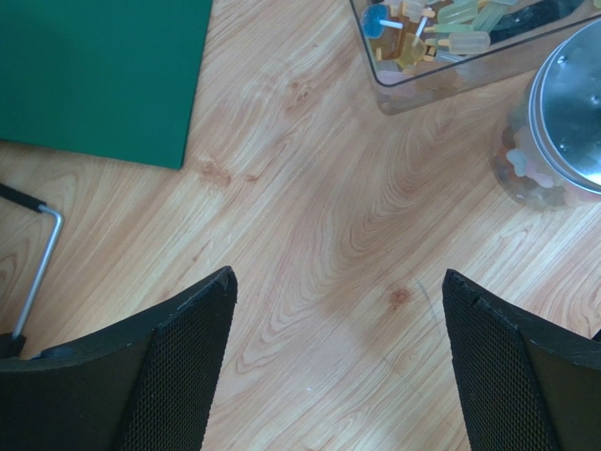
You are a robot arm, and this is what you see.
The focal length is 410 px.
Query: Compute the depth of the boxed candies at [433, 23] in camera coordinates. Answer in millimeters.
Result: 273 mm
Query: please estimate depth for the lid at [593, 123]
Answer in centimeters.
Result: 17.8 cm
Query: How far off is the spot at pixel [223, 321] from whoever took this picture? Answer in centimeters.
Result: 13.6 cm
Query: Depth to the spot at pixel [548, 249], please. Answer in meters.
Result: 0.267 m
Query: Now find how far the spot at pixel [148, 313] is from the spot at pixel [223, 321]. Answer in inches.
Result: 1.3 in
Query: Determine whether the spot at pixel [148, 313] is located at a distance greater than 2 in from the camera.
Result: Yes
